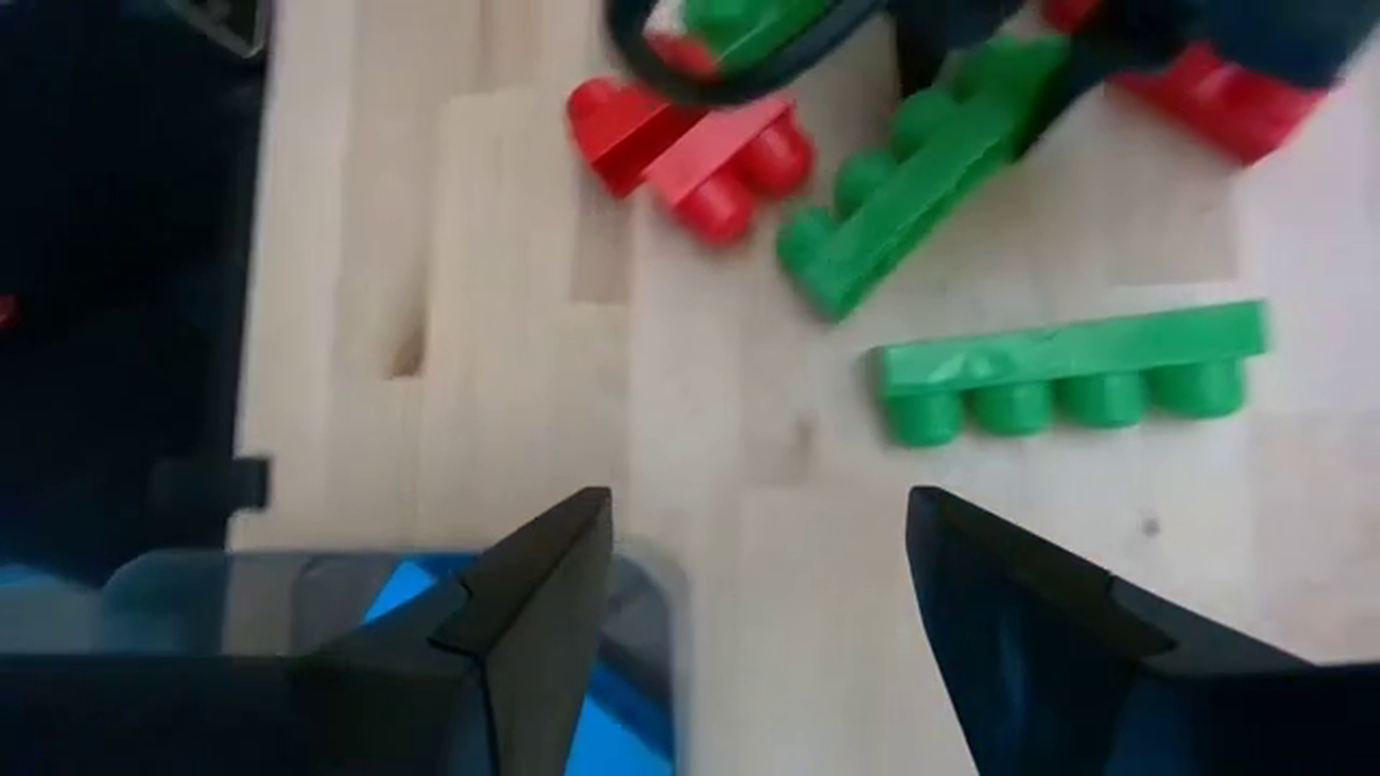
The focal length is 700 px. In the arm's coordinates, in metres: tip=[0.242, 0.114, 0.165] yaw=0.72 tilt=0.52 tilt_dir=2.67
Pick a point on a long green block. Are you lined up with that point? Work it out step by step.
Long green block: pixel (749, 39)
Where the gripper would land: (813, 493)
Error right in the picture ≈ -0.020 m
Error up in the picture ≈ 0.176 m
Picture right, in the arm's axes = (cos(yaw), sin(yaw)) = (cos(0.72), sin(0.72)) = (0.752, 0.659)
Picture up, in the arm's axes = (-sin(yaw), cos(yaw)) = (-0.659, 0.752)
Move = error right × picture right + error up × picture up = -0.020 × (0.752, 0.659) + 0.176 × (-0.659, 0.752) = (-0.131, 0.119) m
Goal = tip + move = (0.242, 0.114) + (-0.131, 0.119) = (0.111, 0.233) m
Length of the move = √((-0.131)² + 0.119²) = 0.177 m
Lined up (within 0.02 m)? 0.177 ≥ 0.02, so no
